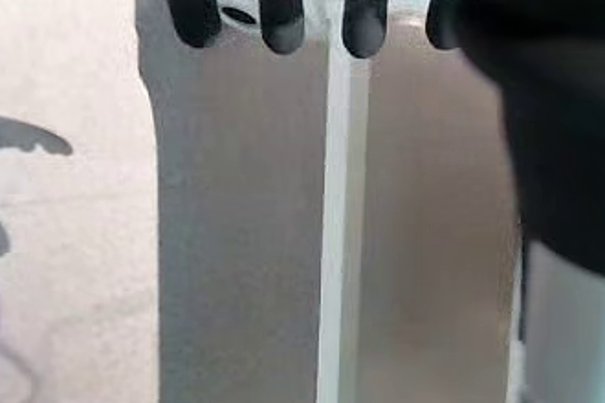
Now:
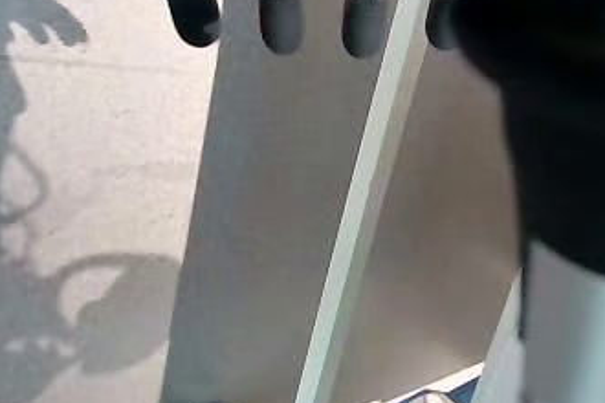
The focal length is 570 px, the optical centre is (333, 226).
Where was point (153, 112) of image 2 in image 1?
[94, 246]
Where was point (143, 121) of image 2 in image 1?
[86, 258]
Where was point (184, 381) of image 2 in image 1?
out of view
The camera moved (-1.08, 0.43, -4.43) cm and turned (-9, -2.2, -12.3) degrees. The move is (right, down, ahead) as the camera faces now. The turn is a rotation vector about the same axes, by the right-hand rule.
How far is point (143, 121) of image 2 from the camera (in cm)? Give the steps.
In image 1: (86, 258)
Lens distortion: small
With the camera's turn undone = (86, 258) rotated by (9, 2.2, 12.3) degrees = (117, 118)
Parallax in x = 117 - 143 = -26 px
Pixels from centre = 117 - 333 = -216 px
Depth = (focal length * move right - pixels from centre * move ahead) / parallax = (570 * (-1.08) - (-216) * (-4.43)) / (-26) = (-615.6 - 956.88) / (-26) = -1572.48 / (-26) = 60.5 cm
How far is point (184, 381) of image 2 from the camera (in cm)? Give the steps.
In image 1: out of view, so can't triangulate
Estimated depth: about 74.6 cm
